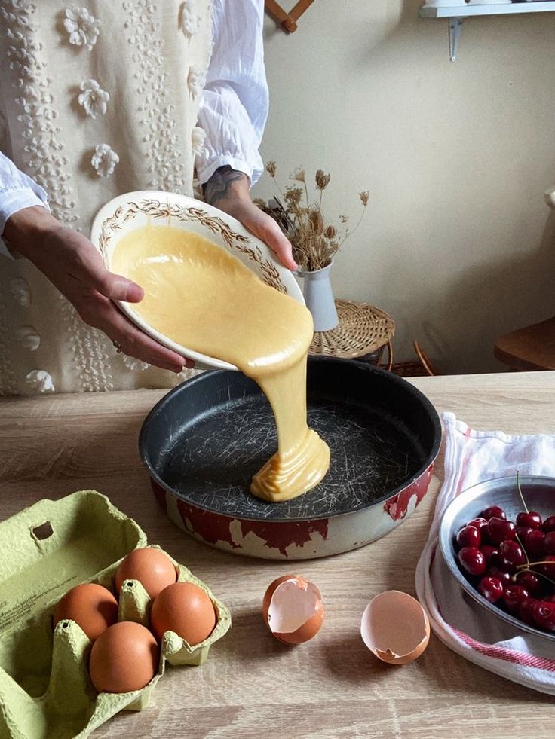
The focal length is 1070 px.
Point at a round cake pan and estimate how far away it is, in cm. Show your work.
Pixel: (243, 438)
Edges: (148, 468), (437, 450)
Apparent size = √((437 − 148)² + (468 − 450)²) = 290 px
True size ≈ 25.9 cm
Depth = focal length × true size ÷ apparent size = 1070 × 25.9 ÷ 290 = 95.6 cm
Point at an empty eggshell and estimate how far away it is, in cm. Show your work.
Pixel: (395, 627)
Edges: (381, 593), (409, 661)
Apparent size = √((409 − 381)² + (661 − 593)²) = 74 px
True size ≈ 5.4 cm
Depth = focal length × true size ÷ apparent size = 1070 × 5.4 ÷ 74 = 78.1 cm
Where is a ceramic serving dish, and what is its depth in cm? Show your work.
Pixel: (194, 223)
Edges: (102, 206), (303, 303)
Apparent size = √((303 − 102)² + (303 − 206)²) = 223 px
True size ≈ 19.9 cm
Depth = focal length × true size ÷ apparent size = 1070 × 19.9 ÷ 223 = 95.5 cm
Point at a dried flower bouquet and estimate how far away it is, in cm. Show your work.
Pixel: (311, 221)
Edges: (274, 162), (327, 264)
Apparent size = √((327 − 274)² + (264 − 162)²) = 115 px
True size ≈ 17.2 cm
Depth = focal length × true size ÷ apparent size = 1070 × 17.2 ÷ 115 = 160.0 cm
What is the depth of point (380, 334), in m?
1.619
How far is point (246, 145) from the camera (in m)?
1.064
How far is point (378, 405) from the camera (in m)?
1.015
